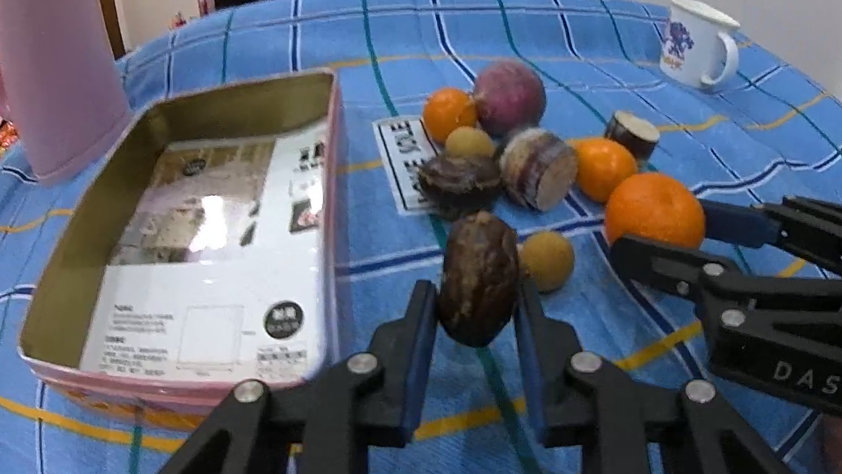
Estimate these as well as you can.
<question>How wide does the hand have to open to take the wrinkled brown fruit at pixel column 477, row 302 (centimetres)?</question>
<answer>2.1 cm.</answer>
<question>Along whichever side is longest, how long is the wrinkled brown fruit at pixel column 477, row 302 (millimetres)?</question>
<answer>39 mm.</answer>
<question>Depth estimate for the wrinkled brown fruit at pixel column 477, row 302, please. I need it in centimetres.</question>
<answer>9.8 cm.</answer>
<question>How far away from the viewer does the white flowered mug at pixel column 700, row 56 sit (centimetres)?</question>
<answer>36.5 cm.</answer>
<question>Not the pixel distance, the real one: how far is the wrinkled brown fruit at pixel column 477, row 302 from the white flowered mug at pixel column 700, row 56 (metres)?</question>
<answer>0.421 m.</answer>
